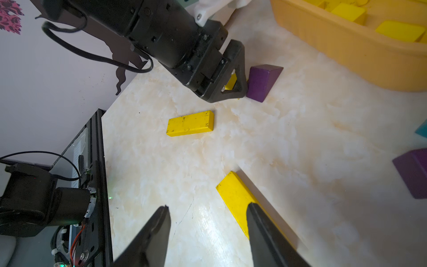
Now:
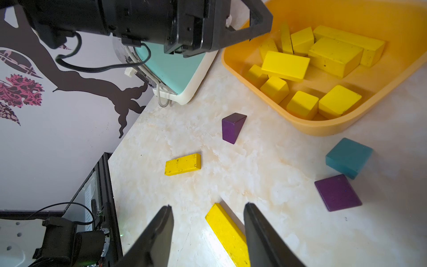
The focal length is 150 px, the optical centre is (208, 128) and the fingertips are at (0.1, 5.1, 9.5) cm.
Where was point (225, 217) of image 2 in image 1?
[245, 190]
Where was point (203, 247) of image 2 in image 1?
[209, 222]
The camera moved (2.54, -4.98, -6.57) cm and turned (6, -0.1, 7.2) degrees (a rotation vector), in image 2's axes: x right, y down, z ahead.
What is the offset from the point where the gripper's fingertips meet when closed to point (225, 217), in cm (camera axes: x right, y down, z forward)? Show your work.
In image 1: (245, 190)
Lens distortion: small
With the camera's turn undone = (245, 190) rotated by (-6, 0.1, -7.2) degrees = (256, 204)
Shift in x = 256 − 225 = 31 px
Pixels from centre = 256 − 208 = 48 px
Depth = (focal length × move right − pixels from centre × move ahead) ÷ shift = (150 × 2.54 − 48 × (-6.57)) ÷ 31 = (381 − (-315.36)) ÷ 31 = 696.36 ÷ 31 = 22.5 cm
Right of the camera ≈ 2.6 cm
Down from the camera ≈ 12.5 cm
From the fingertips = (right, down, depth) − fingertips = (2.6, 12.5, 22.5) − (0.1, 5.1, 9.5) = (2.5, 7.4, 13.0) cm
Between the fingers? no
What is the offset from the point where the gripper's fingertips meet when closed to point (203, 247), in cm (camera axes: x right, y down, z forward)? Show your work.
In image 1: (209, 222)
Lens distortion: small
With the camera's turn undone = (209, 222) rotated by (-6, 0.1, -7.2) degrees = (223, 244)
Shift in x = 223 − 203 = 20 px
Pixels from centre = 223 − 208 = 15 px
Depth = (focal length × move right − pixels from centre × move ahead) ÷ shift = (150 × 2.54 − 15 × (-6.57)) ÷ 20 = (381 − (-98.55)) ÷ 20 = 479.55 ÷ 20 = 24.0 cm
Right of the camera ≈ -0.8 cm
Down from the camera ≈ 17.8 cm
From the fingertips = (right, down, depth) − fingertips = (-0.8, 17.8, 24.0) − (0.1, 5.1, 9.5) = (-0.9, 12.7, 14.5) cm
Between the fingers? no
